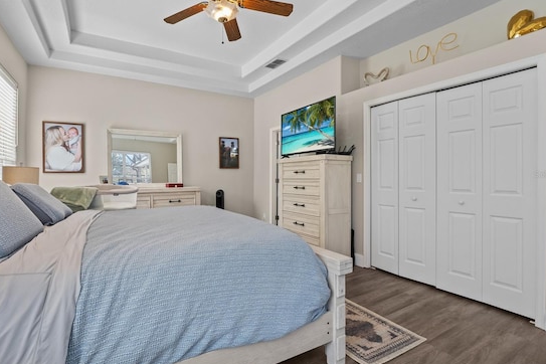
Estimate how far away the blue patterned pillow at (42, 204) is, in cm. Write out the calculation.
Endpoints: (19, 183), (56, 223)
Real size: about 35.6 cm
Apparent size = sqrt((56 - 19)^2 + (223 - 183)^2) = 54 px
Focal length: about 270 px
Distance from the camera = focal length * real size / apparent size = 270 * 35.6 / 54 = 178.0 cm
